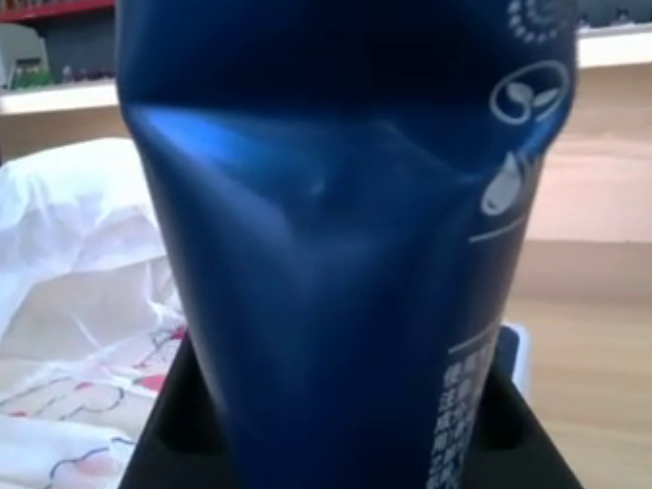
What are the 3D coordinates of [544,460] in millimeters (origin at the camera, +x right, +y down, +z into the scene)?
(26, 26, 79)

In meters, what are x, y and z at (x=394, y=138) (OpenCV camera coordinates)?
(0.005, -0.007, 0.046)

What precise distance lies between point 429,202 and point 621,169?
1.824ft

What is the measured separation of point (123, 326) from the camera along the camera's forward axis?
1.613ft

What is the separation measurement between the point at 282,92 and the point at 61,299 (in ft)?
1.682

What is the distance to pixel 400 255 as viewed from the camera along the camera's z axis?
0.048 meters

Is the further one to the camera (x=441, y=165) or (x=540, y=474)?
(x=540, y=474)

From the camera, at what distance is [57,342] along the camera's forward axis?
1.542 feet

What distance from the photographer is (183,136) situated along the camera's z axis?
0.046m

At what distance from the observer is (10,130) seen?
27.88 inches

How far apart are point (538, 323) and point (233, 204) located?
1.429ft

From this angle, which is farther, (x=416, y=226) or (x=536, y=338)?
(x=536, y=338)

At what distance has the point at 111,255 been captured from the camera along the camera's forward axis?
1.729 ft

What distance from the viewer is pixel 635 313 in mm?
448

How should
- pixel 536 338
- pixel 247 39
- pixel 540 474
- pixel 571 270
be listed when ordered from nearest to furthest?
pixel 247 39
pixel 540 474
pixel 536 338
pixel 571 270

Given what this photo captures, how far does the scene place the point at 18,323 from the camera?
0.476m

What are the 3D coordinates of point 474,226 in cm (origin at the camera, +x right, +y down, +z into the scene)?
(1.1, -0.1, 4.9)

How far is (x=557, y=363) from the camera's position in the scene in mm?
399

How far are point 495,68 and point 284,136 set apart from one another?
15 mm

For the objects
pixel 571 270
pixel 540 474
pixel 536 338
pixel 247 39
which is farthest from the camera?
pixel 571 270

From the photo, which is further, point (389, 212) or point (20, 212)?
point (20, 212)

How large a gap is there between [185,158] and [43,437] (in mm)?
357
